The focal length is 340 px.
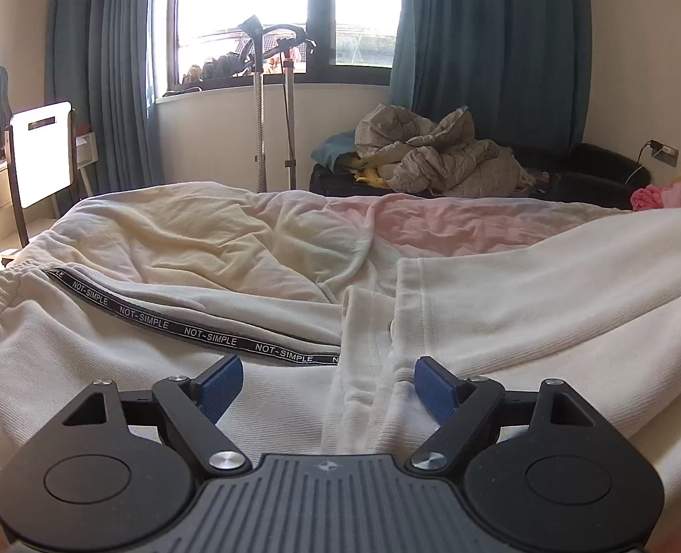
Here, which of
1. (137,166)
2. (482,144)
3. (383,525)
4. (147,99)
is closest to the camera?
(383,525)

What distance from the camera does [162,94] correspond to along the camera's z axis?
1433mm

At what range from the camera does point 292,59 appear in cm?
110.8

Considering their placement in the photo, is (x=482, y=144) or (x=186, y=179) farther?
(x=186, y=179)

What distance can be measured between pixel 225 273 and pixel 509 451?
0.315 m

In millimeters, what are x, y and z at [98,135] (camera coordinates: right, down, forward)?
(-1232, -729, 1332)

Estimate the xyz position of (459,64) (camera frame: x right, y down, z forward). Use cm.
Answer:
(59.3, -103.7, 138.3)

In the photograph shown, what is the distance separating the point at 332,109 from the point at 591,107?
155.2cm

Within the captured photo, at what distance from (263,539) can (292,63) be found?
1.374 metres

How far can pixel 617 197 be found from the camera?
0.983 m

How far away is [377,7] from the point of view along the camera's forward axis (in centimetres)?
137.4

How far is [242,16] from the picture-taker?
4.548ft

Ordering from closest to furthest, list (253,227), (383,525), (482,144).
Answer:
1. (383,525)
2. (253,227)
3. (482,144)

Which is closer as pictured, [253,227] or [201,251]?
[201,251]

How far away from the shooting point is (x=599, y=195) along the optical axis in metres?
1.004

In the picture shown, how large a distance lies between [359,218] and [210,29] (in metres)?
1.733

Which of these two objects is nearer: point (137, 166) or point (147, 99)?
point (147, 99)

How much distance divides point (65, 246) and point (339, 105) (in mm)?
1470

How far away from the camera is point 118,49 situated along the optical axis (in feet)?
3.730

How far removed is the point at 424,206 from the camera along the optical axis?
545 mm

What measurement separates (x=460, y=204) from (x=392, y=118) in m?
0.887

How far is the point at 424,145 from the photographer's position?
1.185m

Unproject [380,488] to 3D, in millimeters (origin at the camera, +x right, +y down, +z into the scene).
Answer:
(7, 38, 53)
